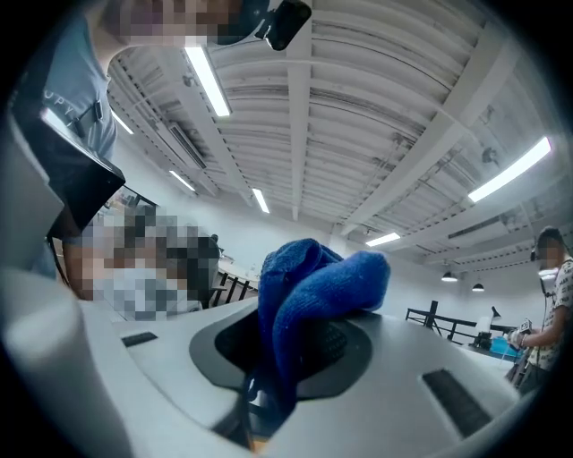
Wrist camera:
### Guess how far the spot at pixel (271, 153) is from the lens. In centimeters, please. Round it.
About 234 centimeters

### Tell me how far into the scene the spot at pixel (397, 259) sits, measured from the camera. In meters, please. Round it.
About 3.34 meters

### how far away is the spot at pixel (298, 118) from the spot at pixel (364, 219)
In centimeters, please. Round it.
About 239 centimeters

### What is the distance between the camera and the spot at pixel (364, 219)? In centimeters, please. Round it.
About 272 centimeters

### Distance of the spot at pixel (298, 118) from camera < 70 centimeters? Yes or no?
No

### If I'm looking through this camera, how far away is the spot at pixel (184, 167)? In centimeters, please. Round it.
About 347 centimeters

